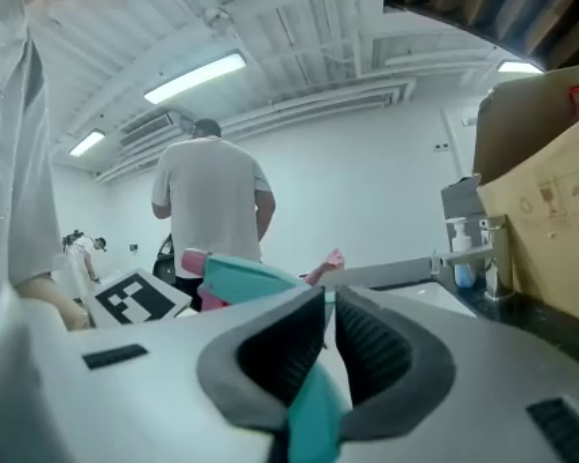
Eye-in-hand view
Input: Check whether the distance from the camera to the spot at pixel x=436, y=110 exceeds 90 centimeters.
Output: yes
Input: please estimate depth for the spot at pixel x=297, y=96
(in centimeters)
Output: 240.9 centimeters
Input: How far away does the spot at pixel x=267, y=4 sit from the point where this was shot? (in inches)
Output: 38.9 inches
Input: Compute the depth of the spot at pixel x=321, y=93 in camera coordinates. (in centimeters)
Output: 201.0 centimeters
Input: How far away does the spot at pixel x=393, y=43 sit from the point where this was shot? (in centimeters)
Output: 137.0 centimeters
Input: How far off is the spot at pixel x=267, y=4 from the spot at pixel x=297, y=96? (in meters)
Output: 1.464 meters
